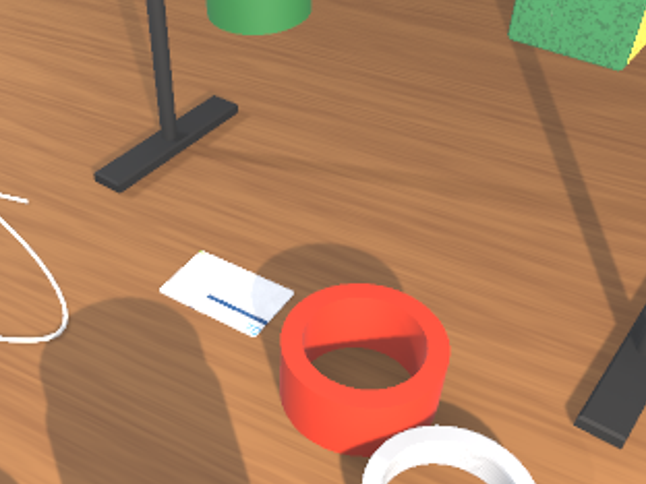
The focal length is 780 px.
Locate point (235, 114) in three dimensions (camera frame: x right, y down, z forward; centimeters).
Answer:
(-8.5, -12.1, 75.0)

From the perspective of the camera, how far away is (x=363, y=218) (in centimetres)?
64.2

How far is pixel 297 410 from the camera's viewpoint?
0.47 meters

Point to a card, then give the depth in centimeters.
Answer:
(226, 292), 56.7 centimeters

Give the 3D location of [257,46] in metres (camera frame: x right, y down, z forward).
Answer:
(-0.072, -0.211, 0.860)

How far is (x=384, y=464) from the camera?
0.43m

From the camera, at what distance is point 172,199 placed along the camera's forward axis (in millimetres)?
650

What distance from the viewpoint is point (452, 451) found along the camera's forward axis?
456 mm

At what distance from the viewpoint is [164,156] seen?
2.238ft

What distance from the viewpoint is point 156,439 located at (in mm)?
466

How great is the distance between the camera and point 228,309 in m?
0.55
